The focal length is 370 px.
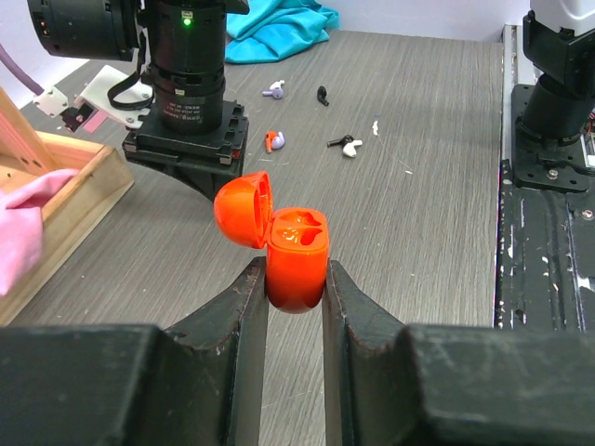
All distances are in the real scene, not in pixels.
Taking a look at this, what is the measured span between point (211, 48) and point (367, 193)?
0.216m

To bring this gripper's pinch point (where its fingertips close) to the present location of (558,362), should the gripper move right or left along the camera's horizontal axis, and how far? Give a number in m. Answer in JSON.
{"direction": "right", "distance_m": 0.026}

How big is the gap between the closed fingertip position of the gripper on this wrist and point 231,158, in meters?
0.192

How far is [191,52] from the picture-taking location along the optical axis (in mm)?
256

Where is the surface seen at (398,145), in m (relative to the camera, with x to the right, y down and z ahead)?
(0.124, -0.097, 0.448)

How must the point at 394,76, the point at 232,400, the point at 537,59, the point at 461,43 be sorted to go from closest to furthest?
the point at 232,400
the point at 537,59
the point at 394,76
the point at 461,43

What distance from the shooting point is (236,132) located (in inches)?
13.07

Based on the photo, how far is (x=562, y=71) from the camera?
1.122 feet

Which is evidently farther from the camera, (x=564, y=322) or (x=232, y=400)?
(x=564, y=322)

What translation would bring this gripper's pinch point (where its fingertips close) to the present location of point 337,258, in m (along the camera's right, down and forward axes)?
(0.040, 0.016, 0.198)

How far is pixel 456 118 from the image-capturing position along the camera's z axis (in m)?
0.475

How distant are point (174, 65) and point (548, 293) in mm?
352

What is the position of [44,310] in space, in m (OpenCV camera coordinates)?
(-0.235, 0.080, 0.334)

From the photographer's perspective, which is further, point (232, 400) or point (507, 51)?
point (507, 51)

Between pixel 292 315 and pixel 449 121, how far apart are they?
0.334 metres

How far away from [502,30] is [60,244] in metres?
0.750

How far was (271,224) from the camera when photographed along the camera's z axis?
12.6cm

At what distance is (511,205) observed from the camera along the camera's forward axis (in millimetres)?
373

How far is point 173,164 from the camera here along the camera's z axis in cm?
32.3

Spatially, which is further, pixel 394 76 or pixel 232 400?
pixel 394 76

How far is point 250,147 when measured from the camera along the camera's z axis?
1.528ft

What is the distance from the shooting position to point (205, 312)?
0.294 ft

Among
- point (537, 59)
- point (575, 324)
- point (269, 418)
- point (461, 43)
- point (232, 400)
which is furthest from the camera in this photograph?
point (461, 43)

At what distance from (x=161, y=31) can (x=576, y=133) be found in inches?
17.07

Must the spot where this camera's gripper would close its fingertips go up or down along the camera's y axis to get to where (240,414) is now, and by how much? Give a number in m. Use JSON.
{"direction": "down", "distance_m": 0.023}

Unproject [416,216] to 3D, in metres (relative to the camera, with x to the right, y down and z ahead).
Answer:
(0.122, -0.009, 0.373)
